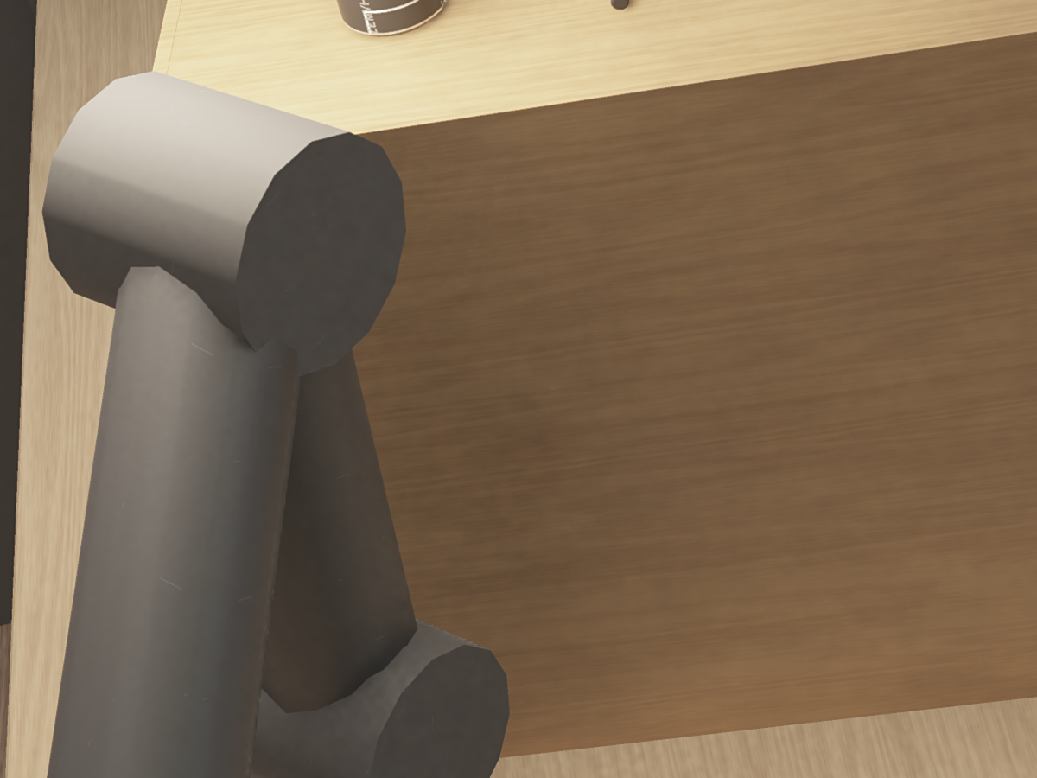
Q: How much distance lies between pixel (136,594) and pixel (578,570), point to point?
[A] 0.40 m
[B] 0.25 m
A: A
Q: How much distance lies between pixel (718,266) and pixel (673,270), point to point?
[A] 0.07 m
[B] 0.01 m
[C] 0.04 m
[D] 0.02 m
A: D
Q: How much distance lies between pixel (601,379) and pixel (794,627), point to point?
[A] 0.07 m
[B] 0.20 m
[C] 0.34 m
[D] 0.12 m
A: B
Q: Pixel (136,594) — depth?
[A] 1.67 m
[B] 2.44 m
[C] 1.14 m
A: C
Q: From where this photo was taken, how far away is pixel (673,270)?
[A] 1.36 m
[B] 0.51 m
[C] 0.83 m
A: A
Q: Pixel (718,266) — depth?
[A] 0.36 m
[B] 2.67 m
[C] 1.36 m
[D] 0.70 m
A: C
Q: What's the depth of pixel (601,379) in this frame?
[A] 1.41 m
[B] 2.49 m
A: A
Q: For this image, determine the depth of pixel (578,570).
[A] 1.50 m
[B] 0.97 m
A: A
